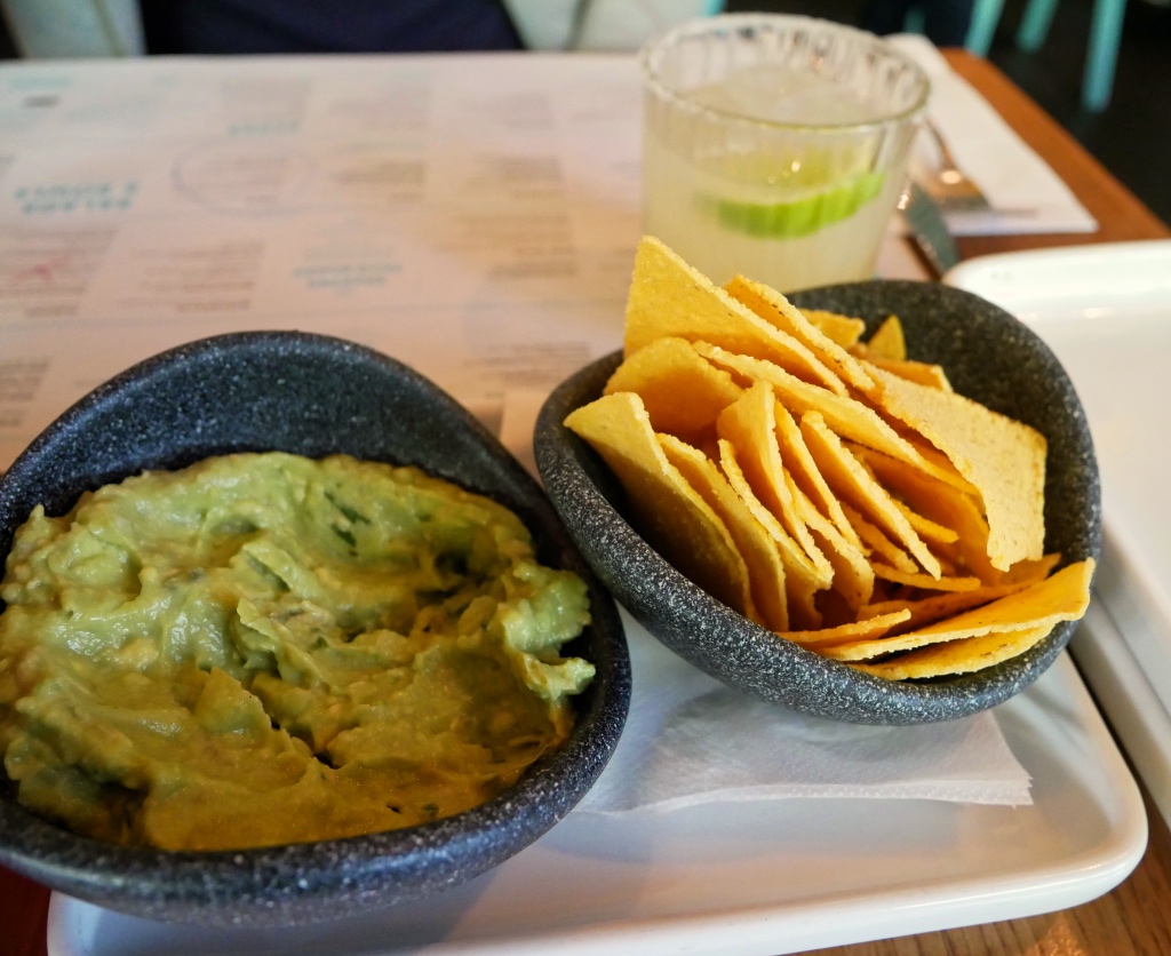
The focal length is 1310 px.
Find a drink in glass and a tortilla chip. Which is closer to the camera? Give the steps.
Drink in glass: pixel (775, 145), depth ≈ 37.5 cm
Tortilla chip: pixel (826, 404), depth ≈ 28.7 cm
Comparison: 28.7 < 37.5
Closer: tortilla chip
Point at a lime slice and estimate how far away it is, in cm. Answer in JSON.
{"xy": [795, 209], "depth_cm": 38.1}
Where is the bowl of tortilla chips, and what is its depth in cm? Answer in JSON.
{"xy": [834, 490], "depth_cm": 30.0}
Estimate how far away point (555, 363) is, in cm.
40.3
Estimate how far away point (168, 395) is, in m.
0.31
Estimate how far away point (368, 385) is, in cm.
32.0
